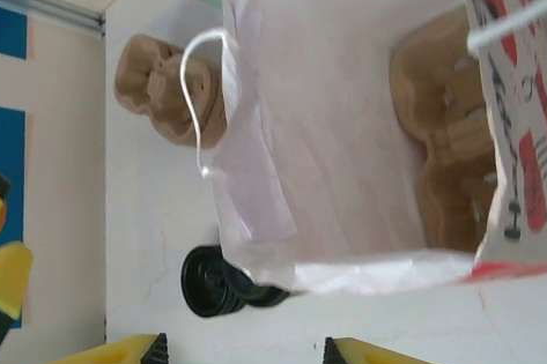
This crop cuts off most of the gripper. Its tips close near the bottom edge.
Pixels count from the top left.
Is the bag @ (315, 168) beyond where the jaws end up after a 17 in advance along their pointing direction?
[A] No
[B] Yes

A

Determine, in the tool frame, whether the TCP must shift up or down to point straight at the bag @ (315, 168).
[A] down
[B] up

A

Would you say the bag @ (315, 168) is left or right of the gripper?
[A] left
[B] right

B

